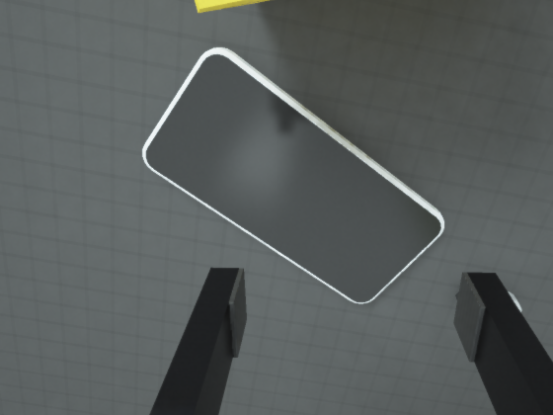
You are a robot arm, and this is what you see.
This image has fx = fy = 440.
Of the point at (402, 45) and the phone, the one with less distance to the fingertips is the phone.
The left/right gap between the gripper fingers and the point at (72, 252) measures 14.4 cm left.
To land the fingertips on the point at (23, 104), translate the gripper 14.9 cm left, 3.3 cm up and 10.2 cm forward.
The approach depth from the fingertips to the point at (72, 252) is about 10.3 cm.
